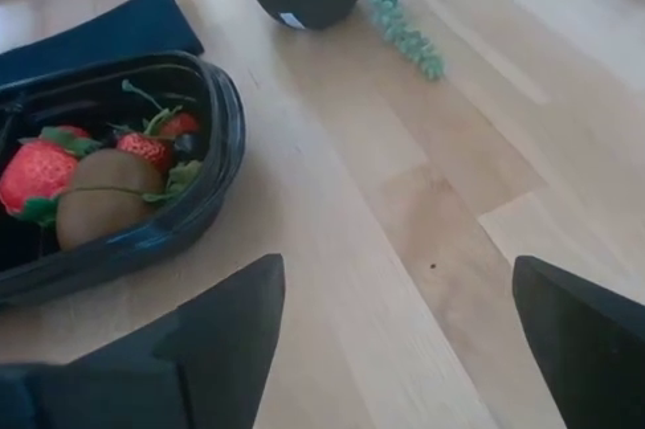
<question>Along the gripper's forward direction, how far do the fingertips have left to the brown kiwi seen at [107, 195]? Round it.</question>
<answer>Approximately 11 centimetres</answer>
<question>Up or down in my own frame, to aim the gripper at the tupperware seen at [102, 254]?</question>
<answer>Down</answer>
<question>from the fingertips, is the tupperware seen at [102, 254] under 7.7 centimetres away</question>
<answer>No</answer>
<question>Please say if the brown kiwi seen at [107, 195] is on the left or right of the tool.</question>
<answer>Left</answer>
